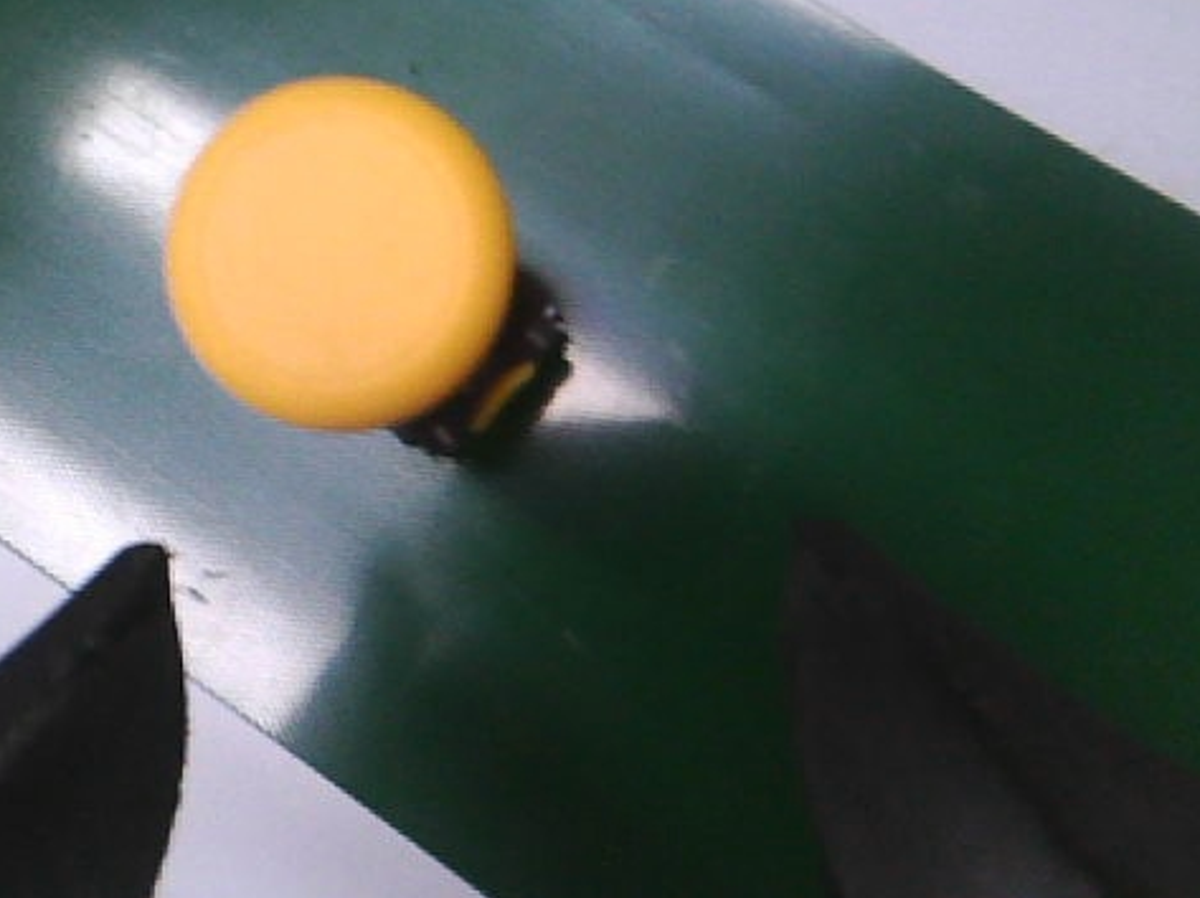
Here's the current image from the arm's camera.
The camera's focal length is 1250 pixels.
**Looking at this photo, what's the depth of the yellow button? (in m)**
The yellow button sits about 0.13 m away.

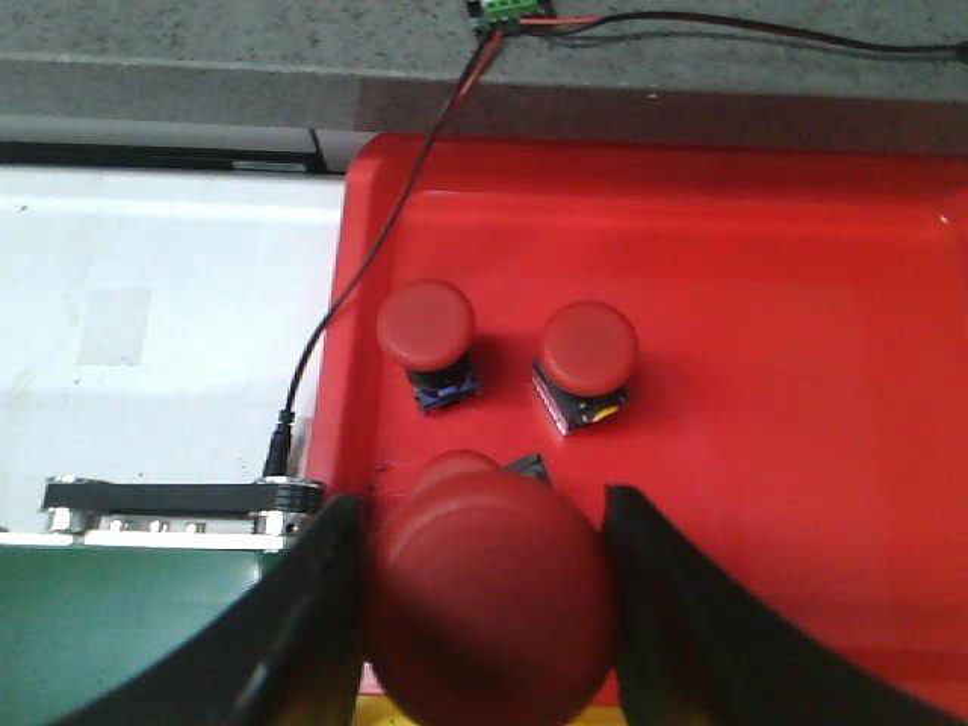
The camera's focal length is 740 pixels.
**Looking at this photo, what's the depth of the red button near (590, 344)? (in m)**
The red button near (590, 344) sits about 0.28 m away.

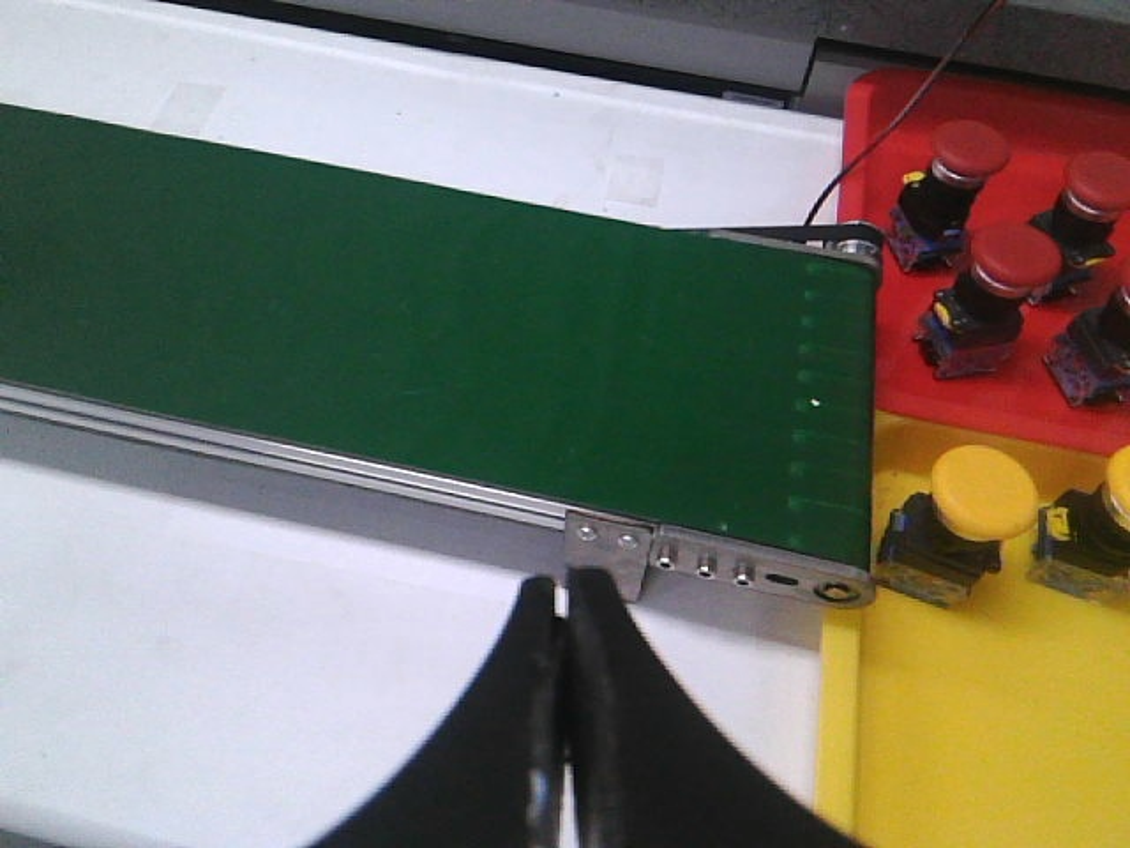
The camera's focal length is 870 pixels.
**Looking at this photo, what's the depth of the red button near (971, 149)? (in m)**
The red button near (971, 149) sits about 0.42 m away.

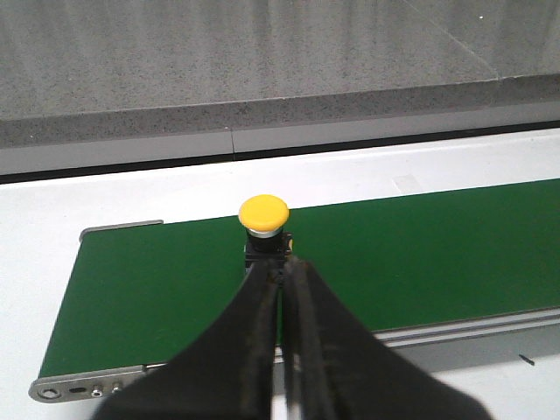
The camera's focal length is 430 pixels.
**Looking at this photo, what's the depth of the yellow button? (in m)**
The yellow button sits about 0.32 m away.

